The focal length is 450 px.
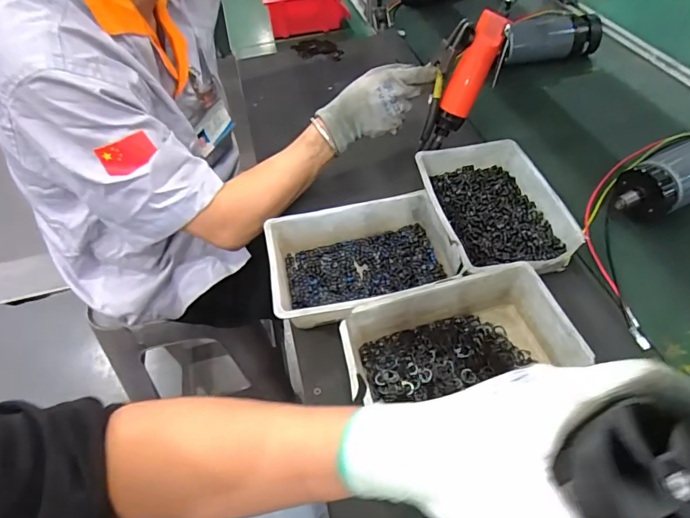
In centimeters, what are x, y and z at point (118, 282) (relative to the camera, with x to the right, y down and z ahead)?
(-36.6, 3.9, 74.7)

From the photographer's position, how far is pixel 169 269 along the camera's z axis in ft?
2.41

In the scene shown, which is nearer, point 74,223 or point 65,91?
point 65,91

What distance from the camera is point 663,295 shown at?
1.845ft

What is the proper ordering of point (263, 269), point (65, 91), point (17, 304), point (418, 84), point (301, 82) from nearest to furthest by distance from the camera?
point (65, 91), point (418, 84), point (263, 269), point (301, 82), point (17, 304)

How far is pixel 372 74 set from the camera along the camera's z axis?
578 mm

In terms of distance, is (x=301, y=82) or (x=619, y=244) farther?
(x=301, y=82)

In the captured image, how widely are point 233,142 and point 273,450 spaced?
2.308ft

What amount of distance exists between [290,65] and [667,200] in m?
0.74

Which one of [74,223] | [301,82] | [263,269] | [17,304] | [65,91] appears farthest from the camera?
[17,304]

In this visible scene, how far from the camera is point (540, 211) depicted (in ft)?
1.80

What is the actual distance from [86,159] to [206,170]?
126mm

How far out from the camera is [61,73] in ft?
1.51

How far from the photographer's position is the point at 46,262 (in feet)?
5.52

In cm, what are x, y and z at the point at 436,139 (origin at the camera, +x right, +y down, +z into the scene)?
(12.9, -16.7, 62.9)

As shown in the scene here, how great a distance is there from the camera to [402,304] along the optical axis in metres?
0.45

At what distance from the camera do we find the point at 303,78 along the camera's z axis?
0.94 metres

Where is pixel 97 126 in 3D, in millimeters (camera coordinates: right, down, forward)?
(-265, -142, 496)

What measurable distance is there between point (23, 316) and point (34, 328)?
2.22 inches

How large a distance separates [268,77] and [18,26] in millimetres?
494

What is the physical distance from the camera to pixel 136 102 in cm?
52.3

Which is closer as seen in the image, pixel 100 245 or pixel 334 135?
pixel 334 135

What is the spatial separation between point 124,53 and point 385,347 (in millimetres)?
443
